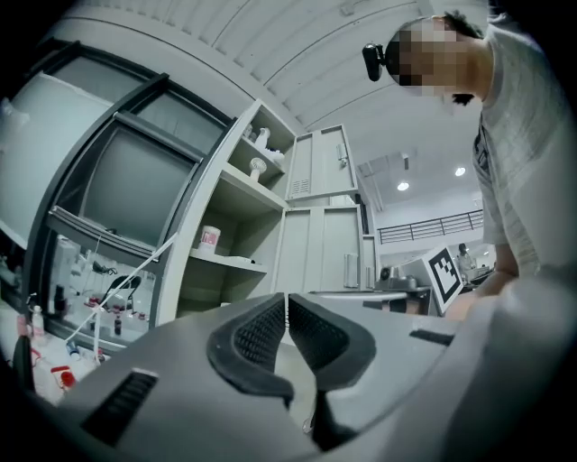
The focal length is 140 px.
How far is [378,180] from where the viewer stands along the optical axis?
459.3 cm

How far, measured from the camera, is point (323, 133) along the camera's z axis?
595mm

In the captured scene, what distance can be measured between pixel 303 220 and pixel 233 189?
0.267 m

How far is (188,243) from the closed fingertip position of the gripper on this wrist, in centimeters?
25.2

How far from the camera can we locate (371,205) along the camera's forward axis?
6.028 m

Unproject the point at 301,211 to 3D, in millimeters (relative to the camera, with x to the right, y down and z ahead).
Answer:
(45, -63, 462)

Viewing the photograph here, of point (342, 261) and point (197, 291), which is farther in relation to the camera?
point (197, 291)

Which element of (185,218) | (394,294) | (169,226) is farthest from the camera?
(169,226)

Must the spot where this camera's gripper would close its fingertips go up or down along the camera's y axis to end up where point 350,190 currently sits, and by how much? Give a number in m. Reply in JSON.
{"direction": "up", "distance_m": 0.177}

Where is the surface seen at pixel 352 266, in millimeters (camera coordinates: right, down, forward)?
(174, 100, 346)

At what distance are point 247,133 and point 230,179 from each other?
300mm

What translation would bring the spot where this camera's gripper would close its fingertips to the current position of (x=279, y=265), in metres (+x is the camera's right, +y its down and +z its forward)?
(-0.038, 0.060, 0.313)

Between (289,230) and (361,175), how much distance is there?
535.9 centimetres

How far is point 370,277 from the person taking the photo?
1.728 ft

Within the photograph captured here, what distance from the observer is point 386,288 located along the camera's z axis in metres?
0.150

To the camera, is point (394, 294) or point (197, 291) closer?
point (394, 294)

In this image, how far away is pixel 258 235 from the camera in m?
0.577

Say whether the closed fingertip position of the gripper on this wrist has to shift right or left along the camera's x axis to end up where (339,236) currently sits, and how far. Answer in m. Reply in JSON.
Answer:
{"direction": "right", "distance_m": 0.145}

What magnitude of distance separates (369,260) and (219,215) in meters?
0.784

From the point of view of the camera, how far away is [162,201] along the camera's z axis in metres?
0.736

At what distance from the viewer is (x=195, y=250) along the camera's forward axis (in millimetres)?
298

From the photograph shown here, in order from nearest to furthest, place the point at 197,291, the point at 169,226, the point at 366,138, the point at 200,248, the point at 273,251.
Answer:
the point at 200,248
the point at 273,251
the point at 197,291
the point at 169,226
the point at 366,138

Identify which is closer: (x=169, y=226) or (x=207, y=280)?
(x=207, y=280)

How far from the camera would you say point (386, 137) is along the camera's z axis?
1.393 m

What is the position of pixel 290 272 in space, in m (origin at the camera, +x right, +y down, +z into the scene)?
(0.007, 0.127, 0.400)

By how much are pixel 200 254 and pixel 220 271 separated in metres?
0.407

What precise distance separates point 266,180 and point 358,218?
0.493 metres
